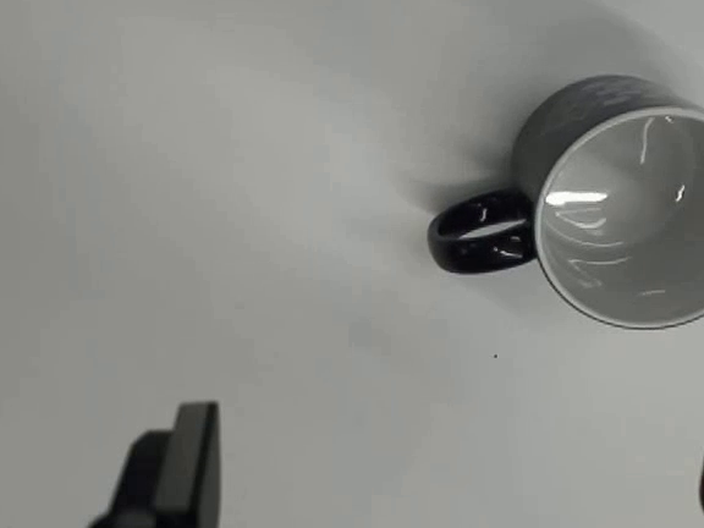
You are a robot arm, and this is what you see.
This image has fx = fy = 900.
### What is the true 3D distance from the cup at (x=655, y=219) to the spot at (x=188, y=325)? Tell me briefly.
238 millimeters or so.

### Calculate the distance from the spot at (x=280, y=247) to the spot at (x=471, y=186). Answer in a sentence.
I get 99 millimeters.

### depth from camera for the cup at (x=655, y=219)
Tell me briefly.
430 millimeters from the camera.

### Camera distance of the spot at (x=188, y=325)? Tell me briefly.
474 millimeters, roughly.

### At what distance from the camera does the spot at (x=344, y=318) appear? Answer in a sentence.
It's roughly 465 millimeters from the lens.

